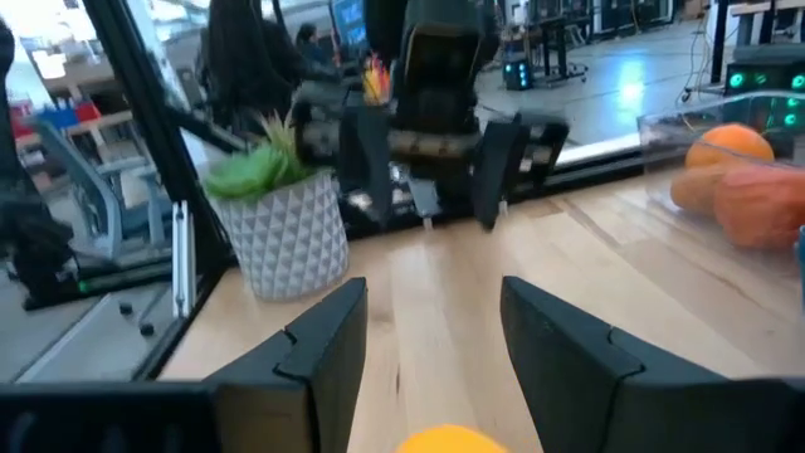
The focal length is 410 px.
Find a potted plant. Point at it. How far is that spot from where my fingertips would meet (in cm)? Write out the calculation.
Where the fingertips would meet: pixel (440, 293), depth ≈ 10.9 cm
Potted plant: pixel (272, 196), depth ≈ 42.0 cm
Forward = object depth - fingertip depth = 42.0 - 10.9 = 31.1 cm
Right of the fingertips ≈ -14.3 cm
Down from the fingertips ≈ -4.6 cm
Distance = √(forward² + right² + down²) = √(31.1² + (-14.3)² + (-4.6)²) = 34.5 cm
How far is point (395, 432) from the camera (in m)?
0.28
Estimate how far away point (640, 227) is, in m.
0.45
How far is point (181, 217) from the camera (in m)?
0.54
